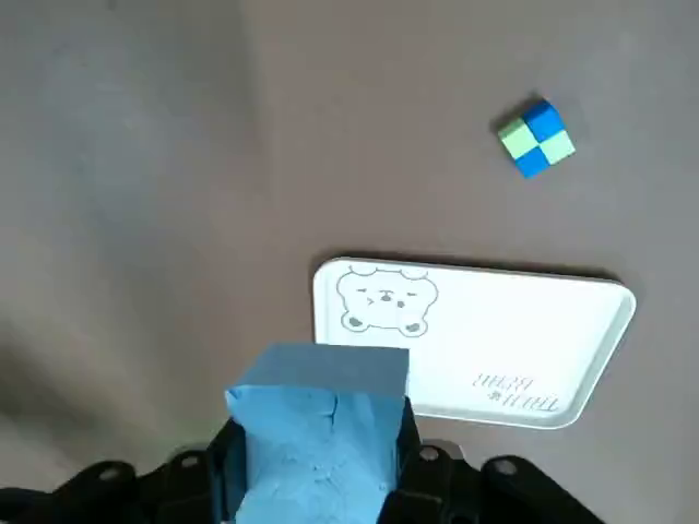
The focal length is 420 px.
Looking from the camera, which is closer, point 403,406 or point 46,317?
point 403,406

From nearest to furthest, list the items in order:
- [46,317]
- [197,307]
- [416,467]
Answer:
[416,467] → [197,307] → [46,317]

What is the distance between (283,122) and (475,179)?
16.8 centimetres

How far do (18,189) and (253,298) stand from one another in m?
0.257

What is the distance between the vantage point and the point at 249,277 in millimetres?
448

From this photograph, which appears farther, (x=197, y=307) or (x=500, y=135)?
(x=197, y=307)

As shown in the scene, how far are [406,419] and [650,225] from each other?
13.54 inches

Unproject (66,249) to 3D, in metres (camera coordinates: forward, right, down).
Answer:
(0.456, -0.310, -0.016)

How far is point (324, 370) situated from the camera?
0.142 meters

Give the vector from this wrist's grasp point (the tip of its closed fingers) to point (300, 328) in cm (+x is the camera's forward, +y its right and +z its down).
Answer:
(32.3, -4.8, 1.8)

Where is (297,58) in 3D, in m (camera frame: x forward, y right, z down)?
(0.321, -0.041, -0.157)

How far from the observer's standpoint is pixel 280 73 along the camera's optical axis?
32.8cm

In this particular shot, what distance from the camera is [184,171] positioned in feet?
1.267

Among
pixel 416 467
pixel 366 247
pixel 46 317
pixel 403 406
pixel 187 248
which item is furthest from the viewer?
pixel 46 317

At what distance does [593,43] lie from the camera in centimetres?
29.2

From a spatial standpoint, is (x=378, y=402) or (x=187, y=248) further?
(x=187, y=248)

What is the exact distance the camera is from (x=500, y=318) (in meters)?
0.434

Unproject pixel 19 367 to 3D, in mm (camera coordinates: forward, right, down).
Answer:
(588, -465, 145)

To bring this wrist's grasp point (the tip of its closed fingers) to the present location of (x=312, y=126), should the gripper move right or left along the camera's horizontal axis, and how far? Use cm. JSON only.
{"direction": "left", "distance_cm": 2.3}

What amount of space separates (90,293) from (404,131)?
40.3 centimetres

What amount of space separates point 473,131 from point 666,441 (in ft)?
1.528

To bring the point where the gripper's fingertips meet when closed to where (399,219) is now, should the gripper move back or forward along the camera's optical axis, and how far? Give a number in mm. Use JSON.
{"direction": "forward", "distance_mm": 232}

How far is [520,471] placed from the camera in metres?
0.097

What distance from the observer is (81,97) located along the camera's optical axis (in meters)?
0.358

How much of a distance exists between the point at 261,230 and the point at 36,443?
0.624 metres

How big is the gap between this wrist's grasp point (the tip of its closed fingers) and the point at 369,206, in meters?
0.253

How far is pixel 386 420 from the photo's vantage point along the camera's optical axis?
0.126 meters
